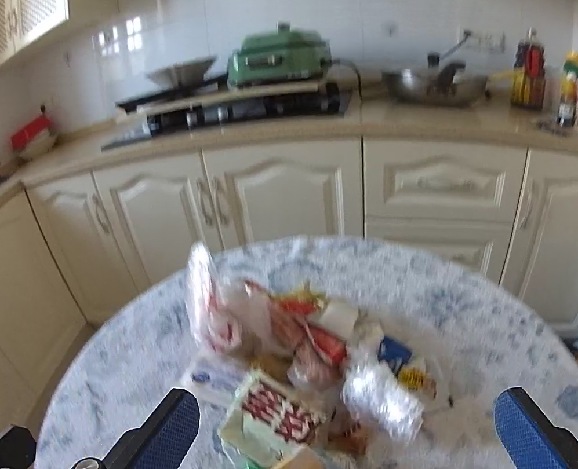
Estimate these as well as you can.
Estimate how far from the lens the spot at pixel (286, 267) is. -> 0.452 m
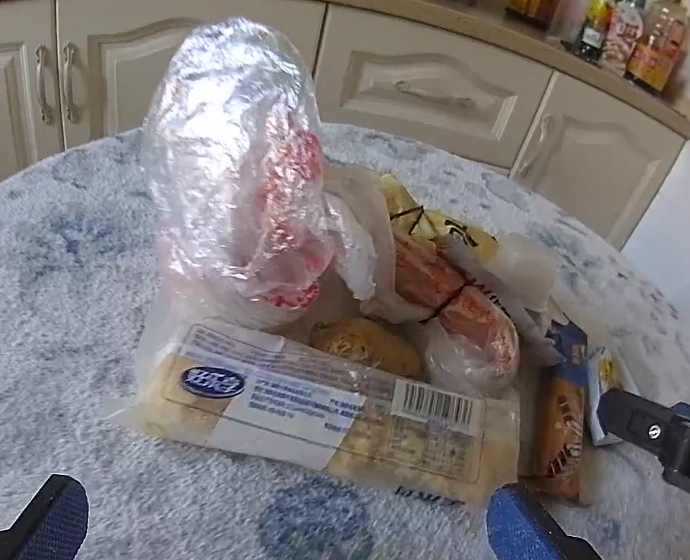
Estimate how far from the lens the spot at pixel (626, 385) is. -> 0.233 m
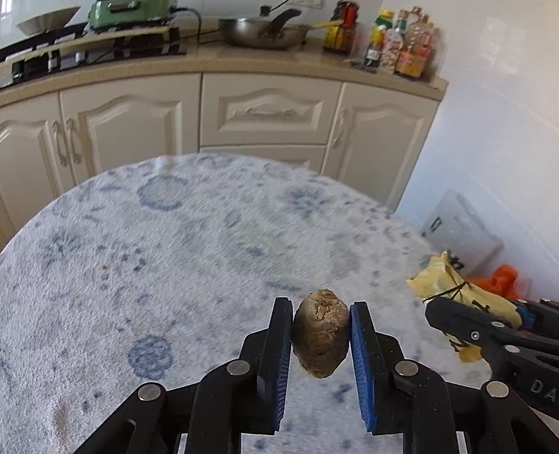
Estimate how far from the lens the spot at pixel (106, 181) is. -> 0.367 m
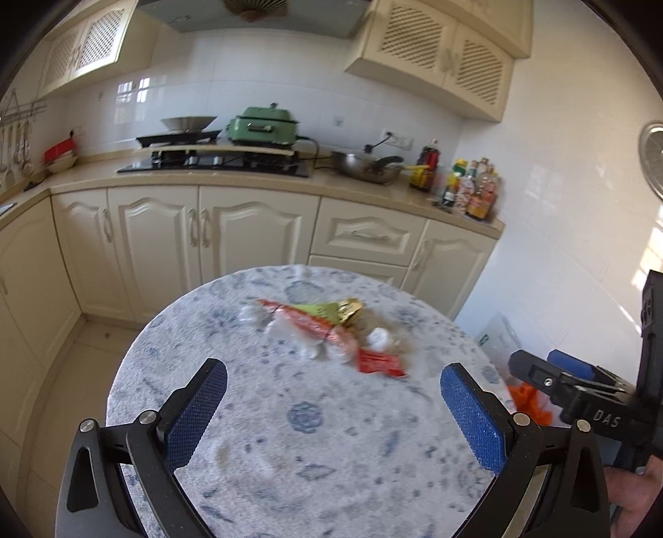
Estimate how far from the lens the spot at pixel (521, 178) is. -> 0.811 m
